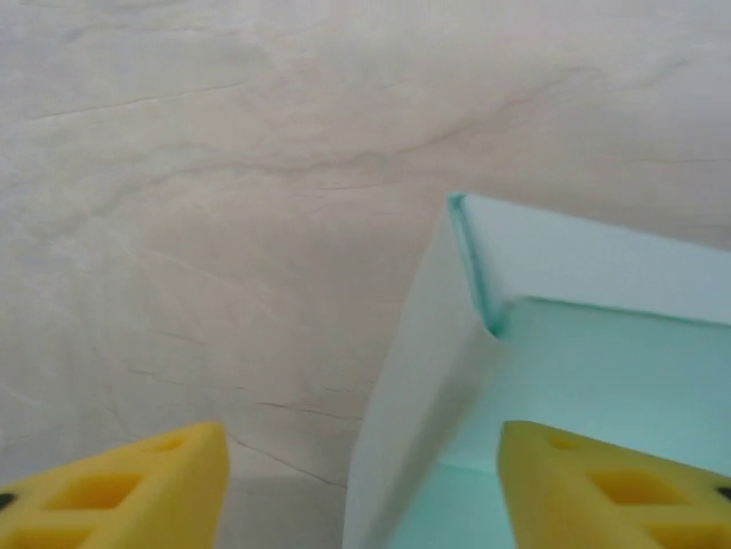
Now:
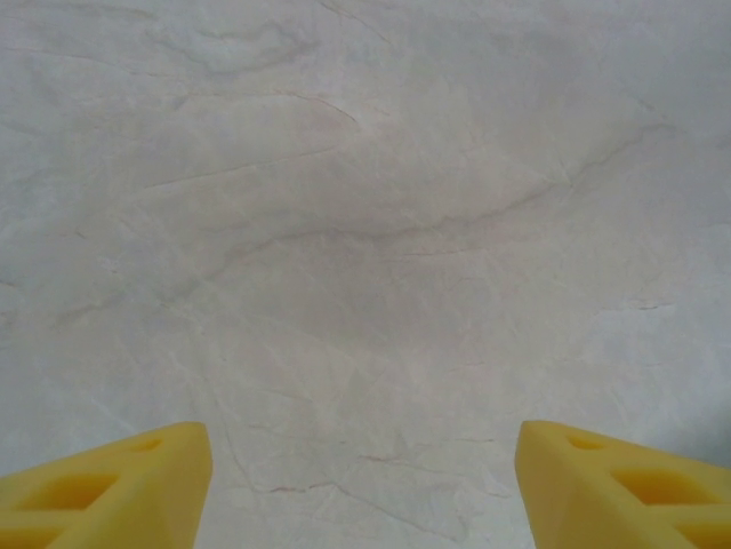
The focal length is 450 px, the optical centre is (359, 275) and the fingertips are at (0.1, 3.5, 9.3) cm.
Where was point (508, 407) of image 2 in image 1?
[428, 346]
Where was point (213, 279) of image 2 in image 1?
[101, 215]
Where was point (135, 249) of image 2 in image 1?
[13, 183]
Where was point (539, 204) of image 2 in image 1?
[459, 140]
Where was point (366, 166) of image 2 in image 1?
[277, 101]
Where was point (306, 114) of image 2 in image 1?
[216, 50]
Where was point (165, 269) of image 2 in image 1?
[47, 204]
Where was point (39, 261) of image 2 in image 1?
out of view
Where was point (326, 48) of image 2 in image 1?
out of view
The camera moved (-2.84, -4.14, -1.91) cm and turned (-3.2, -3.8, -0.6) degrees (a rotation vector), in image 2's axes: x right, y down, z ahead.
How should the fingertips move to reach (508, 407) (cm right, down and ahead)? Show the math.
In image 1: (428, 346)
Lens distortion: small
Corrected for the turn = (428, 346) rotated by (3.2, 3.8, 0.6) degrees = (458, 322)
Shift in y = 322 - 407 = -85 px
Pixels from centre = 322 - 275 = 47 px
Depth = (focal length · move down - pixels from centre · move ahead) / shift = (450 · (-4.14) - 47 · (-1.91)) / (-85) = (-1863 - (-89.77)) / (-85) = -1773.23 / (-85) = 20.9 cm
Right of the camera = (x - centre x) · depth / focal length = (508 - 359) · 20.9 / 450 = 6.9 cm
Down from the camera = (y - centre y) · depth / focal length = (407 - 275) · 20.9 / 450 = 6.1 cm
Offset = (right, down, depth) - fingertips = (6.9, 6.1, 20.9) - (0.1, 3.5, 9.3) = (6.8, 2.6, 11.6) cm
Between the fingers? no
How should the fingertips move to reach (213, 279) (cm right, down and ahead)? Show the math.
In image 1: (101, 215)
Lens distortion: small
Corrected for the turn = (101, 215) rotated by (3.2, 3.8, 0.6) degrees = (138, 189)
Shift in y = 189 - 279 = -90 px
Pixels from centre = 189 - 275 = -86 px
Depth = (focal length · move down - pixels from centre · move ahead) / shift = (450 · (-4.14) - (-86) · (-1.91)) / (-90) = (-1863 - 164.26) / (-90) = -2027.26 / (-90) = 22.5 cm
Right of the camera = (x - centre x) · depth / focal length = (213 - 359) · 22.5 / 450 = -7.3 cm
Down from the camera = (y - centre y) · depth / focal length = (279 - 275) · 22.5 / 450 = 0.2 cm
Offset = (right, down, depth) - fingertips = (-7.3, 0.2, 22.5) - (0.1, 3.5, 9.3) = (-7.4, -3.3, 13.2) cm
Between the fingers? no
